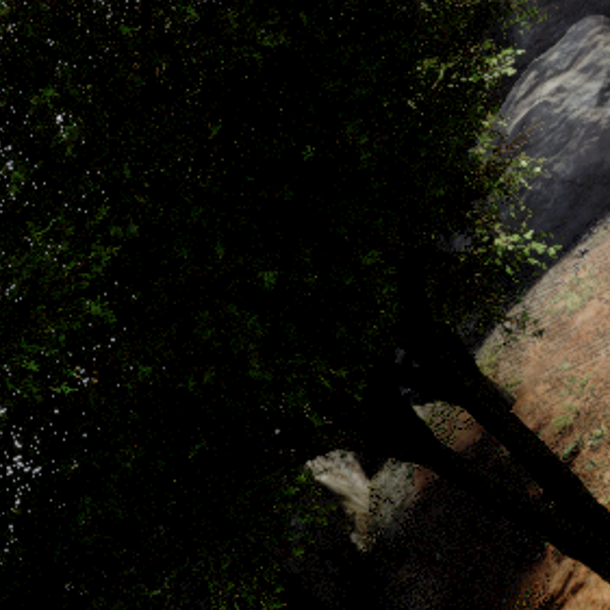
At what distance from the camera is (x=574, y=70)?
1991cm

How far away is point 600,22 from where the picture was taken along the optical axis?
65.3 ft

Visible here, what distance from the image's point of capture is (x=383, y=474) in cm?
2020

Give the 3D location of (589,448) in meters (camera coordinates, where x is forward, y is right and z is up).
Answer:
(12.06, 4.53, -2.39)

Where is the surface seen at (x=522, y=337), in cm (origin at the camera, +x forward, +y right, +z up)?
(1776, 508, -87)

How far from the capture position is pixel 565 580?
33.8 ft

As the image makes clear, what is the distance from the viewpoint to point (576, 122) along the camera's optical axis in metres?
19.3

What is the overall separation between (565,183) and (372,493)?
31.7 ft

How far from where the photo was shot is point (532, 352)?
16723mm

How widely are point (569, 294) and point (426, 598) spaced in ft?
24.4

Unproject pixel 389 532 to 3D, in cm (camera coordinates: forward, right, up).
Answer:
(1688, 194, -553)

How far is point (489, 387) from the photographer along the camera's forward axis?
15.7 metres

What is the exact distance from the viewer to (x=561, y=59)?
801 inches

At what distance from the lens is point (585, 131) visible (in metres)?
19.1
